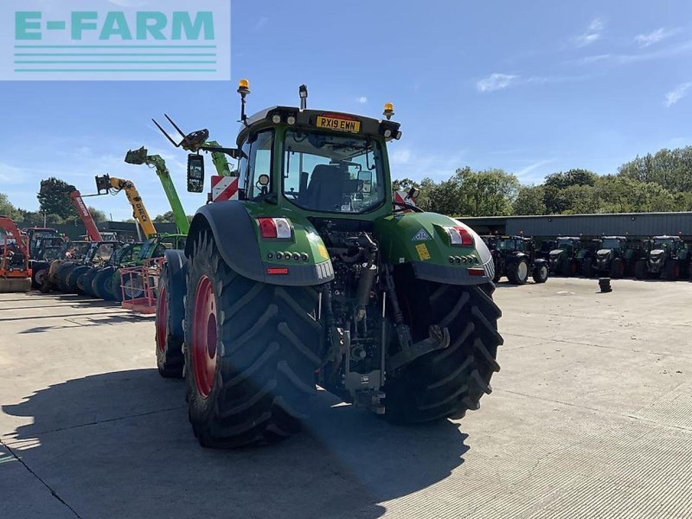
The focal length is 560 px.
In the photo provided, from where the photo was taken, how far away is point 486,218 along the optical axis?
3775cm

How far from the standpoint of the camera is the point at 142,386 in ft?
18.7

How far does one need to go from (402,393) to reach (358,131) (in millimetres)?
2160

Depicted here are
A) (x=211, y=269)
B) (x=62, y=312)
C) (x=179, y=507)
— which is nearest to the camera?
(x=179, y=507)

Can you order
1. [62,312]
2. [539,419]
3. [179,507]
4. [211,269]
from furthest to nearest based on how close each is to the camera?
[62,312], [539,419], [211,269], [179,507]

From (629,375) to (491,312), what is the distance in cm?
320

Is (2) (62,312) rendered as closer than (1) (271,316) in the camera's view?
No

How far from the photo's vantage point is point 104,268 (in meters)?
14.4

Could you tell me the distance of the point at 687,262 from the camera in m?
25.8

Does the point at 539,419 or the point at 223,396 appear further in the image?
the point at 539,419

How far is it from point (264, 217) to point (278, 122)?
901 millimetres

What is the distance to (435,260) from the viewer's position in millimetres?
4035

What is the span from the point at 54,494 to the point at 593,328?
359 inches

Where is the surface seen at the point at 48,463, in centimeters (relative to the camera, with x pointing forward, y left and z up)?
(364, 194, -133)

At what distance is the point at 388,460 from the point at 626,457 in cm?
170

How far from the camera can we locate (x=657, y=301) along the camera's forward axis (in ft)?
50.4

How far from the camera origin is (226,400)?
3566 millimetres

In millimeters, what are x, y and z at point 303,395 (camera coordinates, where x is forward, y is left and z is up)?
(3654, 278, -890)

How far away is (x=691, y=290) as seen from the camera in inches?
782

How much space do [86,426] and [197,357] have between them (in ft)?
3.21

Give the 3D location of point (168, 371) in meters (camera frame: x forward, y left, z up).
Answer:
(5.88, 1.87, -1.18)

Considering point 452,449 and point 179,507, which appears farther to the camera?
point 452,449

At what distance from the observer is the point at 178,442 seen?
13.2 ft
